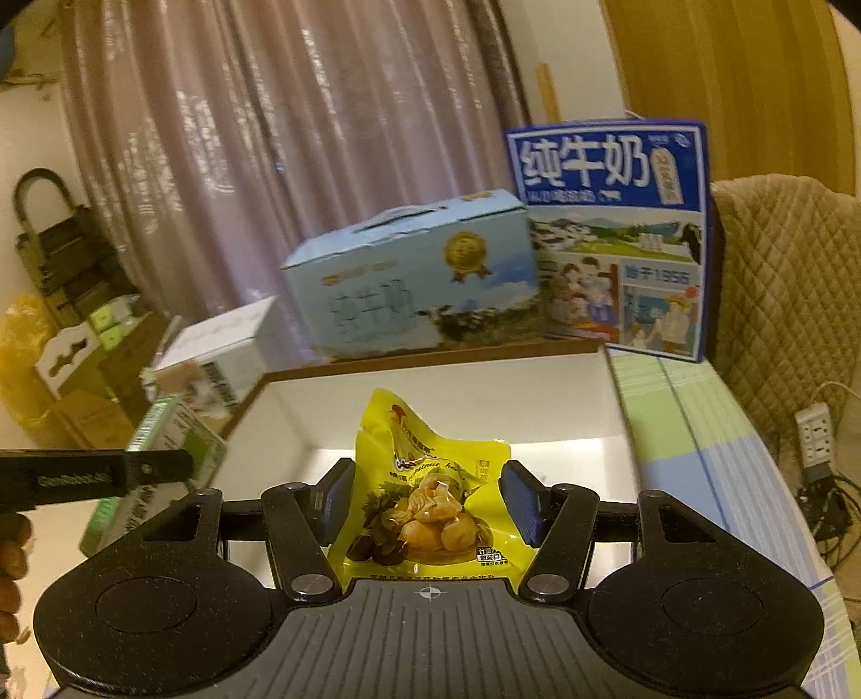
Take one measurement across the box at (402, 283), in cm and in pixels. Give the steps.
Physical size ≈ 27.3 cm
Edge pixels: (294, 303), (533, 261)
Size in pixels = √((533 − 294)² + (303 − 261)²) = 243 px
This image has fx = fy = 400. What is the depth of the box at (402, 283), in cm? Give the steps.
Depth = focal length × physical size / size in pixels = 400 × 27.3 / 243 = 44.9 cm
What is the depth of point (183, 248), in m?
1.33
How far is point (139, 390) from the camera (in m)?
0.97
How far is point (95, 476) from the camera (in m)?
0.12
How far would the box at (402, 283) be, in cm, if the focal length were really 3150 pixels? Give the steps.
Depth = focal length × physical size / size in pixels = 3150 × 27.3 / 243 = 353.9 cm
